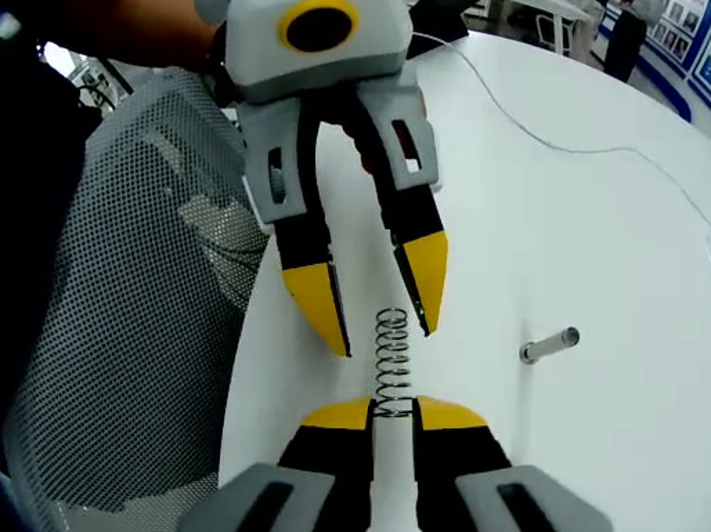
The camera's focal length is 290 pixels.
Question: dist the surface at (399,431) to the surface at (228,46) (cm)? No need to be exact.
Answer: Best guess: 22 cm.

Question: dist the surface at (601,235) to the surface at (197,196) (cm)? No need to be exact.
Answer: Best guess: 37 cm.

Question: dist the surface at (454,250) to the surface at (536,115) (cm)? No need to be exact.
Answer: Best guess: 26 cm.

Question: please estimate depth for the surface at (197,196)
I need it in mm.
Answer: That's 207 mm.

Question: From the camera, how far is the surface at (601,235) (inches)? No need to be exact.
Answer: That's 8 in.

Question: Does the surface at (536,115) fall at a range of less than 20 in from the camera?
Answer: yes

